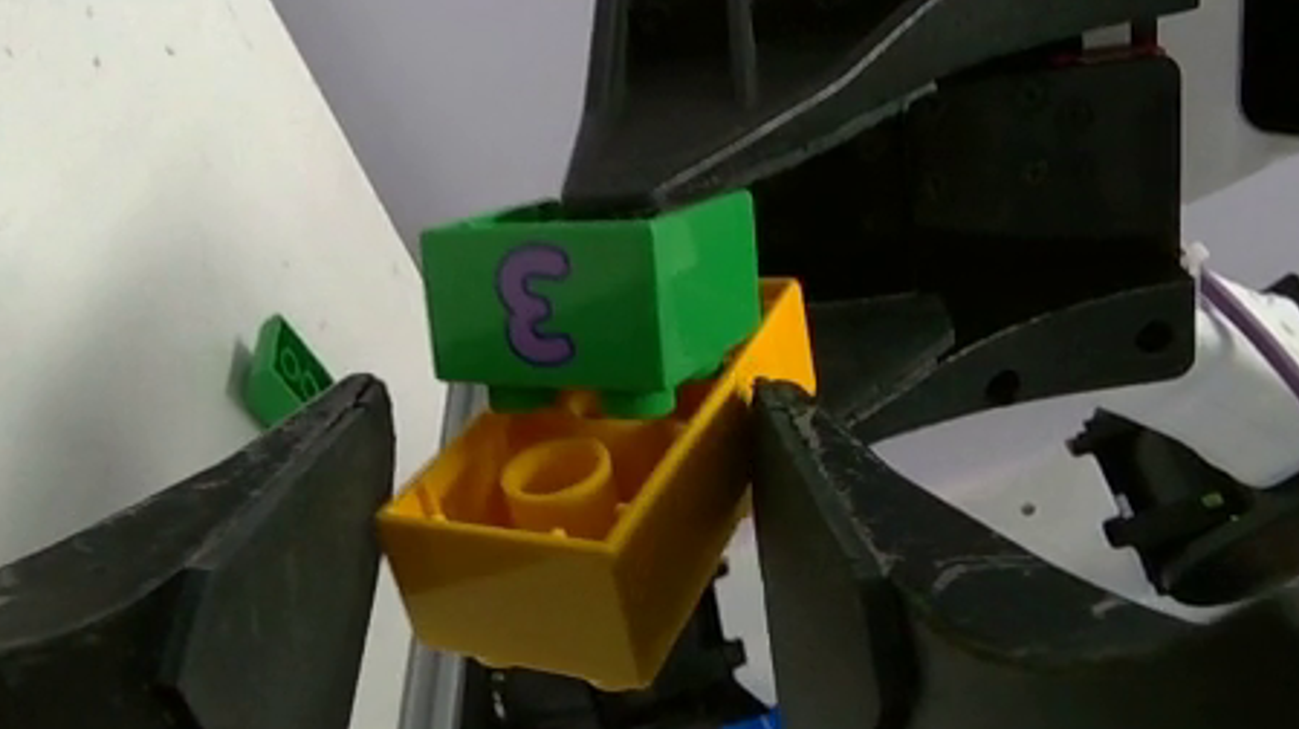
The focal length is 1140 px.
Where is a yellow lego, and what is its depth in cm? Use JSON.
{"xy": [556, 545], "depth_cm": 12.0}
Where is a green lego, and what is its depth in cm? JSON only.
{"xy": [545, 305], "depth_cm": 13.3}
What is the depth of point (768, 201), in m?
0.220
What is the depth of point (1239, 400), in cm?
42.2
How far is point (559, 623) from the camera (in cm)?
12.5
